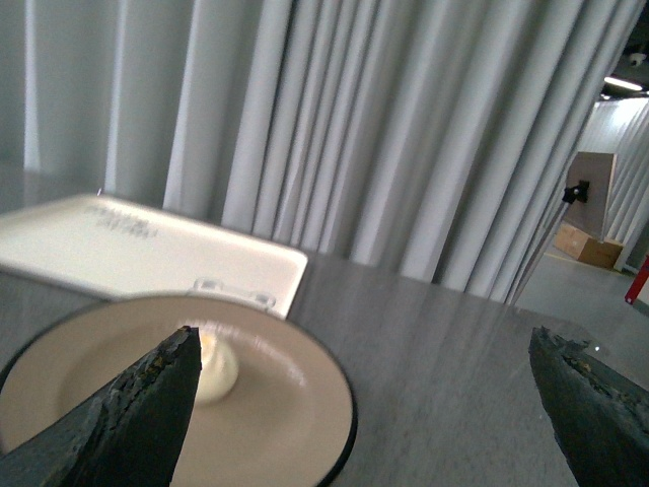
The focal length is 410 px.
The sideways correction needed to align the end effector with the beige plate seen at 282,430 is 4 centimetres left.
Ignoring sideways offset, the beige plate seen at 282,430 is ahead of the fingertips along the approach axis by 11 centimetres.
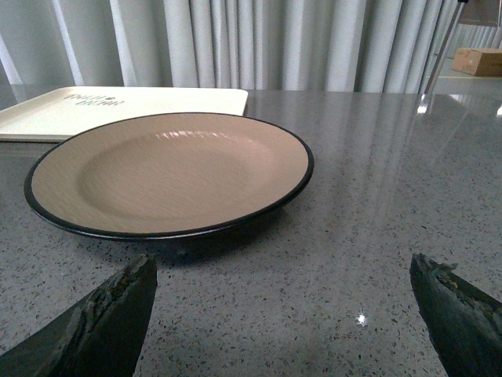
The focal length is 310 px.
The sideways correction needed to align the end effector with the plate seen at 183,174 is 7 centimetres left.
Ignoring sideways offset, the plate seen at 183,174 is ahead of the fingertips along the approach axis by 18 centimetres.
